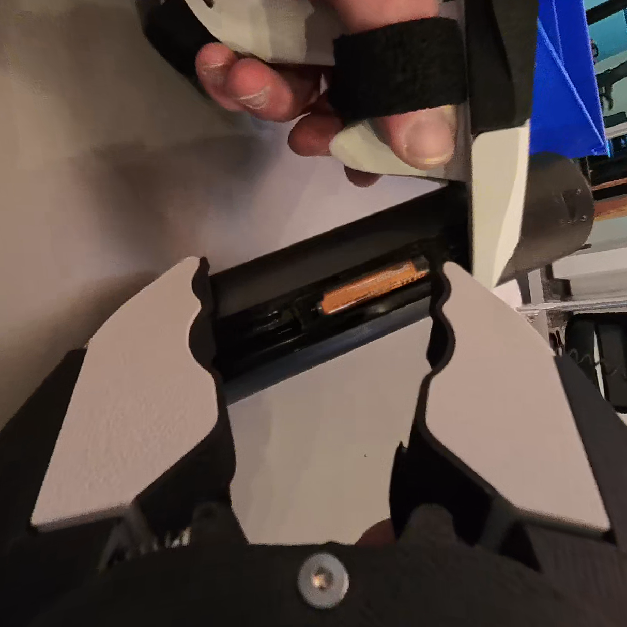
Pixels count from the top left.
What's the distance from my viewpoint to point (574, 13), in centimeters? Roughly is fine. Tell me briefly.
Looking through the camera, point (574, 13) is about 41 centimeters away.
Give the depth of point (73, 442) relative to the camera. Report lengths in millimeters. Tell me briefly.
From where the picture was taken, point (73, 442) is about 72 millimeters away.
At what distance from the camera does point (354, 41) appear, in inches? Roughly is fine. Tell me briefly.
The range from the camera to point (354, 41) is 4 inches.
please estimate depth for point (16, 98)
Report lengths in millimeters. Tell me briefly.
From the lens, point (16, 98) is about 121 millimeters away.
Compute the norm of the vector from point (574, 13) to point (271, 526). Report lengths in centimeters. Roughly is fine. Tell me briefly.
The distance of point (574, 13) from point (271, 526) is about 55 centimeters.
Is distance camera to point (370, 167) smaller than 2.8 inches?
No.
